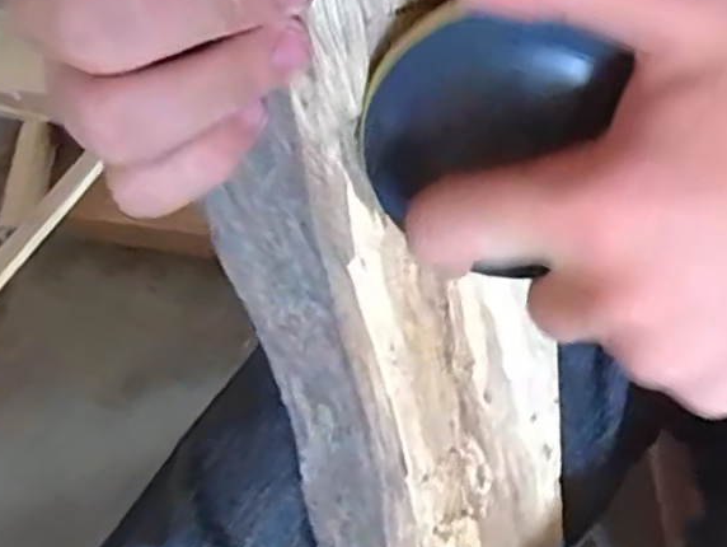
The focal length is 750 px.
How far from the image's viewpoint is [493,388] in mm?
275

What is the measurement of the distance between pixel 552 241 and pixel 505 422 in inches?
5.53

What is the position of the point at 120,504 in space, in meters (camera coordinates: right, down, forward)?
(-0.165, 0.158, 0.584)

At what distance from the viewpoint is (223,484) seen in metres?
0.34

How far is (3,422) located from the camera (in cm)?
59.9

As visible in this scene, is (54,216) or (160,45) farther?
(54,216)

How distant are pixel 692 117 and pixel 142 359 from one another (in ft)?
1.73

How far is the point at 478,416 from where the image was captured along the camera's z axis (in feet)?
0.92

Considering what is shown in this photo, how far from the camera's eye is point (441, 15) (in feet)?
0.58

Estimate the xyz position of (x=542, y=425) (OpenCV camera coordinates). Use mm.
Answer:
(73, 59, 299)

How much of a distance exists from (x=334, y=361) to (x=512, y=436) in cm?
9.6

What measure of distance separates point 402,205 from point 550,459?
0.15 metres

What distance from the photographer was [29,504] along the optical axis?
0.58m

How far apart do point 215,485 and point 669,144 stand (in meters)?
0.25

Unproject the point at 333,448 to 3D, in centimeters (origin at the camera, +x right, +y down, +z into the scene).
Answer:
(-0.7, 5.5, 25.5)

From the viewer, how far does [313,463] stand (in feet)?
0.85

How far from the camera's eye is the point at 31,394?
0.60 metres

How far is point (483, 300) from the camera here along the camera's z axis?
254mm

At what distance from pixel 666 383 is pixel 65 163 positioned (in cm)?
68.3
